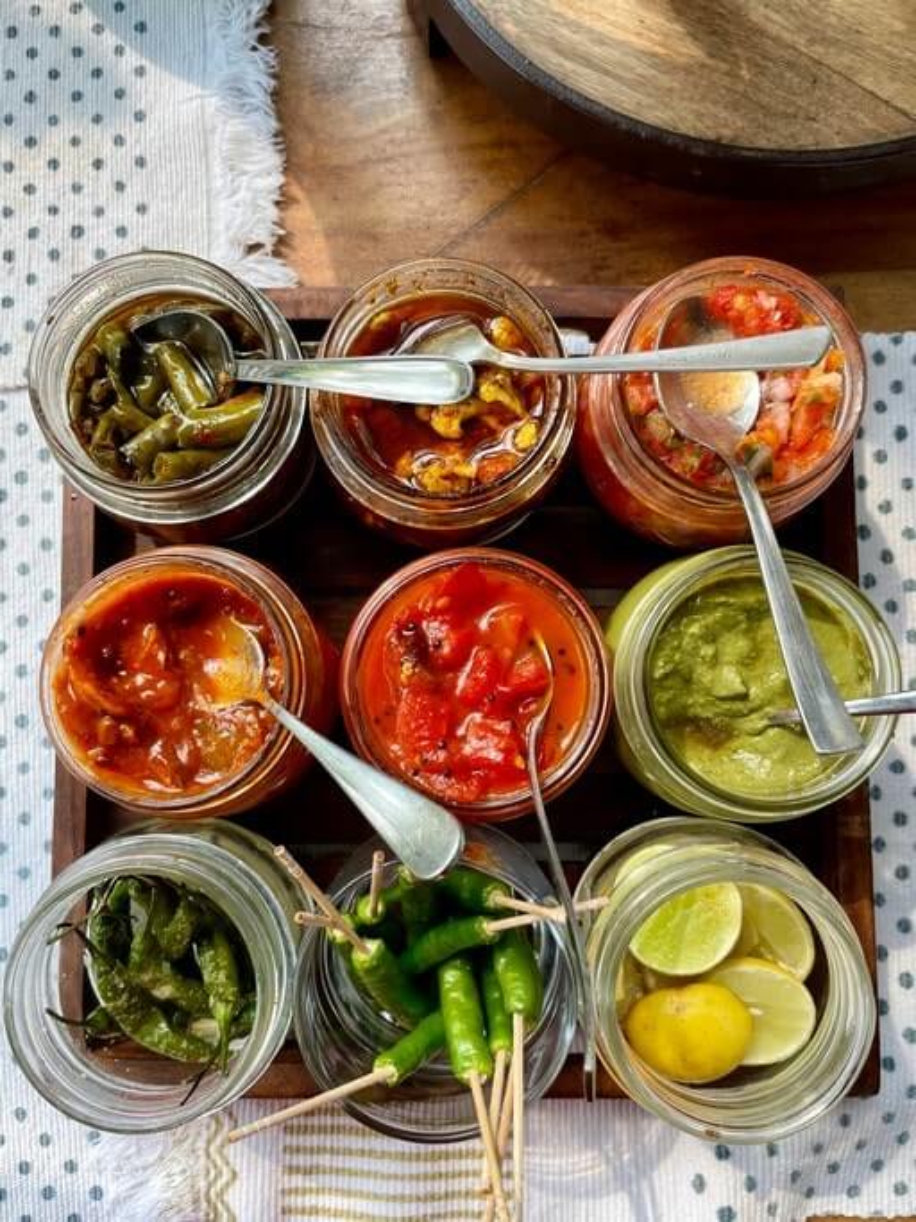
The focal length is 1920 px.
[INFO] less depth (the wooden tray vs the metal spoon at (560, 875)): The metal spoon
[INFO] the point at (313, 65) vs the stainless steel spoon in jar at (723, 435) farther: The point at (313, 65)
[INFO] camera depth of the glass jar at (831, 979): 0.581 m
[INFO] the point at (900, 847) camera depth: 0.659 m
